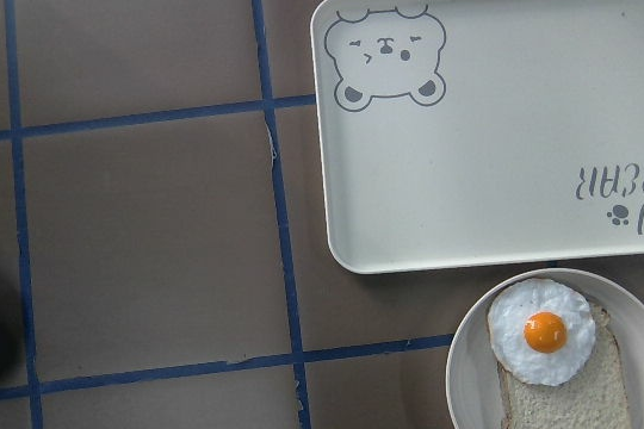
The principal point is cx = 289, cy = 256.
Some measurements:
Suppose the camera sits at the origin with axes x right, y down, z forward. Where, in inches, is the bread?
=> 9.8, 5.4, 18.6
Roughly where is the egg relative to the camera, in inches? Use x right, y down, z forward for the axes and give x, y, z.
=> 8.4, 2.4, 18.2
